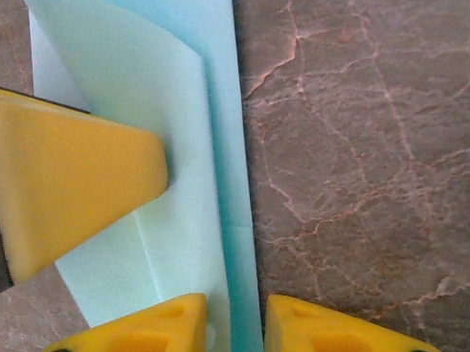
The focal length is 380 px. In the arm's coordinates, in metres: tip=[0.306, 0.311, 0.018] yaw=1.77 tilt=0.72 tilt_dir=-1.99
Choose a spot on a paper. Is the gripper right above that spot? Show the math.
Paper: pixel (140, 77)
Spot straight below the gripper: (244, 307)
Error right in the picture ≈ -0.027 m
Error up in the picture ≈ 0.058 m
Picture right, in the arm's axes = (cos(yaw), sin(yaw)) = (cos(1.77), sin(1.77)) = (-0.198, 0.980)
Picture up, in the arm's axes = (-sin(yaw), cos(yaw)) = (-0.980, -0.198)
Move = error right × picture right + error up × picture up = -0.027 × (-0.198, 0.980) + 0.058 × (-0.980, -0.198) = (-0.051, -0.038) m
Goal = tip + move = (0.306, 0.311) + (-0.051, -0.038) = (0.255, 0.273) m
Distance to move = √((-0.051)² + (-0.038)²) = 0.064 m
Lined up (within 0.02 m)? 0.064 ≥ 0.02, so no
